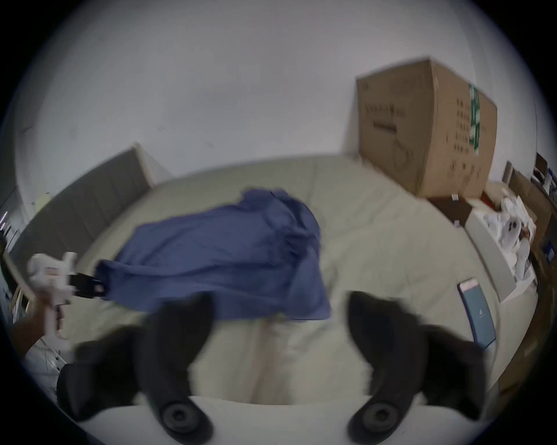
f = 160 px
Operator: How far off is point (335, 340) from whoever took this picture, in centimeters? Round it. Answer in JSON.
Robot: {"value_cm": 18}
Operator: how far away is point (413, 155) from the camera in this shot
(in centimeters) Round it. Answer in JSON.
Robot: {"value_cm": 42}
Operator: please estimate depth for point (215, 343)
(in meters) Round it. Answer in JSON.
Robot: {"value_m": 0.19}
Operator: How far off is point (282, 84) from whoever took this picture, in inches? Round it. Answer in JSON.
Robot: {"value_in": 27}
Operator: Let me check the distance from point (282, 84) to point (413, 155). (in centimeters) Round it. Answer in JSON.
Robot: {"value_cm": 74}
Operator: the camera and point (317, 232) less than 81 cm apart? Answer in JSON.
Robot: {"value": true}
